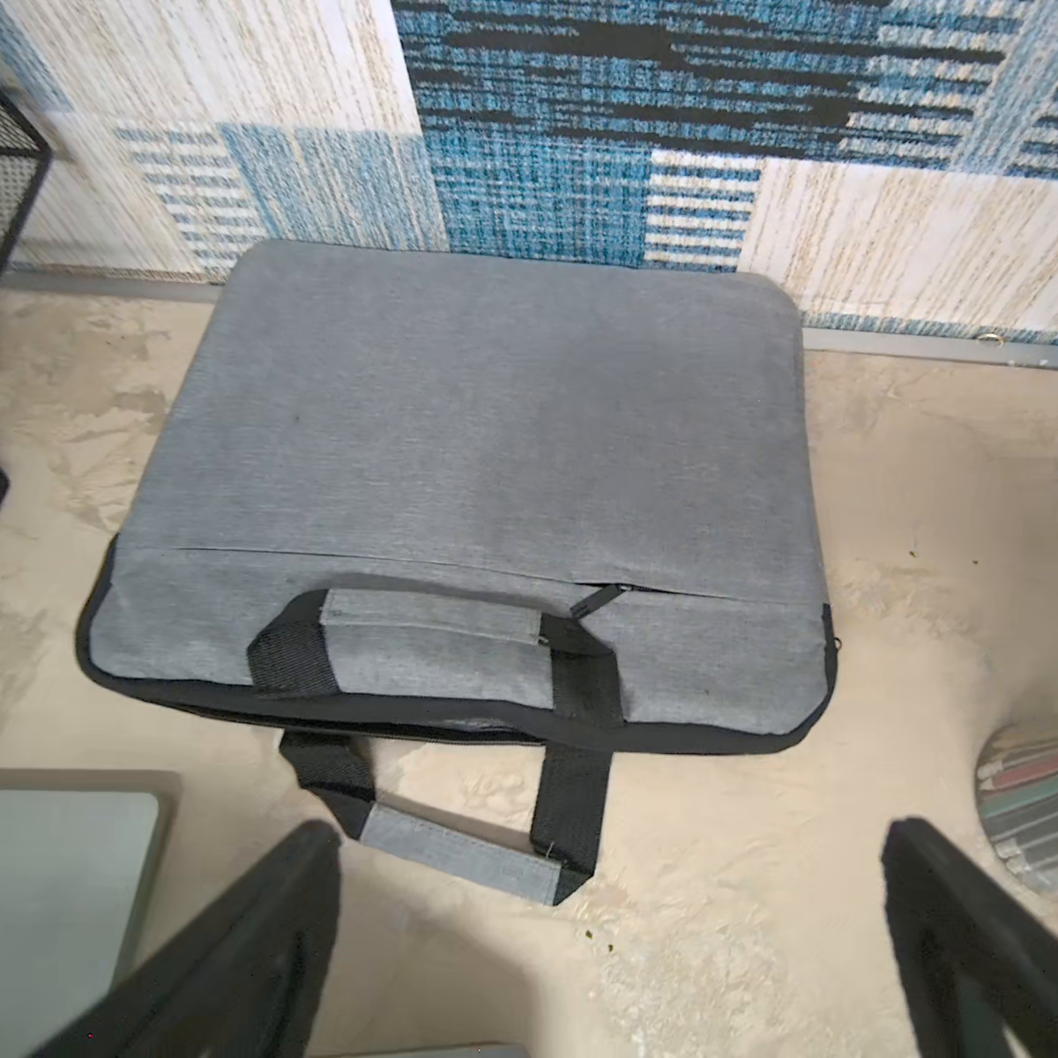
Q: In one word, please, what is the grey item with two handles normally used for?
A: Carrying
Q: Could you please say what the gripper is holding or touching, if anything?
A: The gripper does not appear to be holding or touching anything.
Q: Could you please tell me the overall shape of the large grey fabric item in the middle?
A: It is roughly rectangular with rounded corners.
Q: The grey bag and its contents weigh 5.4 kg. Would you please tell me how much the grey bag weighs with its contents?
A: 5.4 kg
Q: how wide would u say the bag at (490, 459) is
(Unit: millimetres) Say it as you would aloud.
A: four hundred seven millimetres
